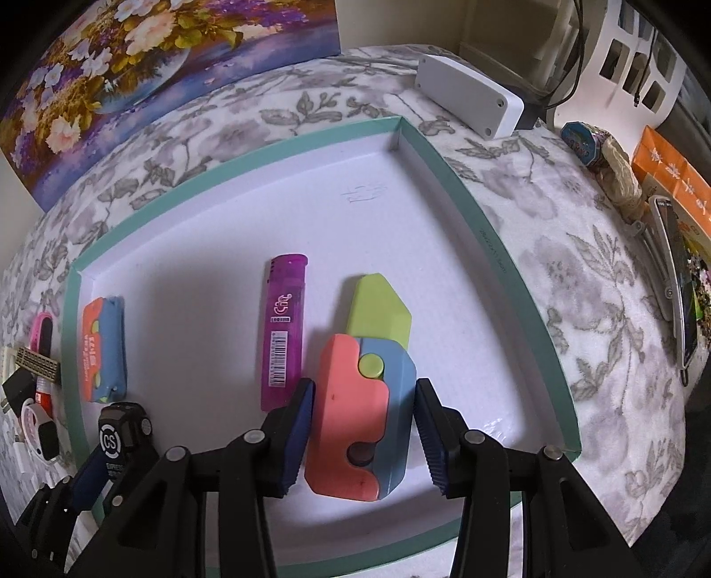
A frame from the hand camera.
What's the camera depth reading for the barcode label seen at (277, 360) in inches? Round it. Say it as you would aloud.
Five inches
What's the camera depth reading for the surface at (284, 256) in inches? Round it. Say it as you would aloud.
Five inches
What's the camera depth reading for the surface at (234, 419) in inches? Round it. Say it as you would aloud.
Five inches
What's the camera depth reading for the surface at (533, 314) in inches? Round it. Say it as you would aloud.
Four inches
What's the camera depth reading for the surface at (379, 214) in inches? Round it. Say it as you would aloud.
Six inches
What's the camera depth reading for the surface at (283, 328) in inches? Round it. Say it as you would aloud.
Five inches
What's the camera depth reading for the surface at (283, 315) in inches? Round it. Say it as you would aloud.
Five inches
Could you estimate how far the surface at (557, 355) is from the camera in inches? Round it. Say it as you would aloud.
Four inches
